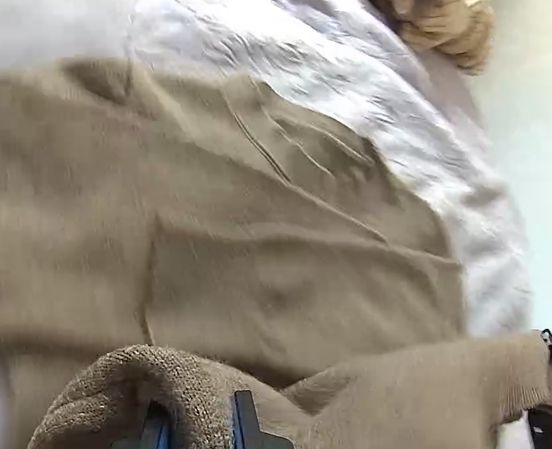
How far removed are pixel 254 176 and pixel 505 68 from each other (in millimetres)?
1622

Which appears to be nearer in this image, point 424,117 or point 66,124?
point 66,124

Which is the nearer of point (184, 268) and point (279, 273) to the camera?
point (184, 268)

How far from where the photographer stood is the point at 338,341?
291mm

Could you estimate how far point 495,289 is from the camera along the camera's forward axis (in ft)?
1.65

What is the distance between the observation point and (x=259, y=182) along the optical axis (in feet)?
0.93

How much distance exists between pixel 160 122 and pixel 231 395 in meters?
0.19

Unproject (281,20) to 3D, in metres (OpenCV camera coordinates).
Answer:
(0.013, -0.206, 0.379)

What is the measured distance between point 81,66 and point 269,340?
0.21 meters

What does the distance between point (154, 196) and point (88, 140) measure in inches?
1.98

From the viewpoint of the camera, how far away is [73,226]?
0.622 feet

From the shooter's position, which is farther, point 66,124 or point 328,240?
point 328,240

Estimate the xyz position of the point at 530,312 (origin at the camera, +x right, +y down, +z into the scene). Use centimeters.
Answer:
(40.1, 11.3, 54.1)

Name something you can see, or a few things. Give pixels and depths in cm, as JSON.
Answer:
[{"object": "tan knit sweater", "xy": [202, 216], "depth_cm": 24.3}]

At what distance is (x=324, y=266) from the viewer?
1.010 feet

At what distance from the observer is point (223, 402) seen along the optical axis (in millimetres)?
96

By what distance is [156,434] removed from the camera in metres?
0.08

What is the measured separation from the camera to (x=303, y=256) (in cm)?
29.5
